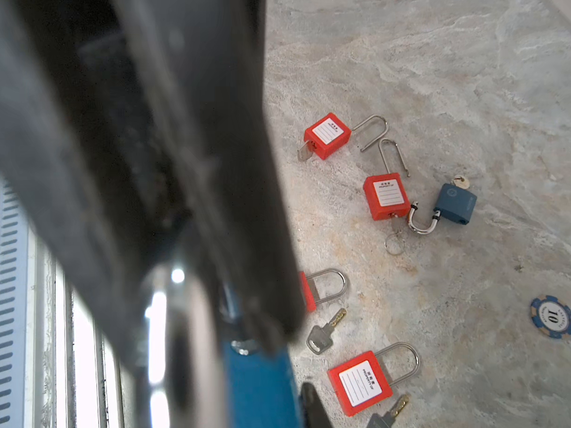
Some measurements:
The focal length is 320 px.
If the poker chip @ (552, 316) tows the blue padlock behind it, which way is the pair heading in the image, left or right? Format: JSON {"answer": "right"}
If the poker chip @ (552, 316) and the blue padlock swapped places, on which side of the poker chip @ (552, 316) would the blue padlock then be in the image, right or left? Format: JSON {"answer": "right"}
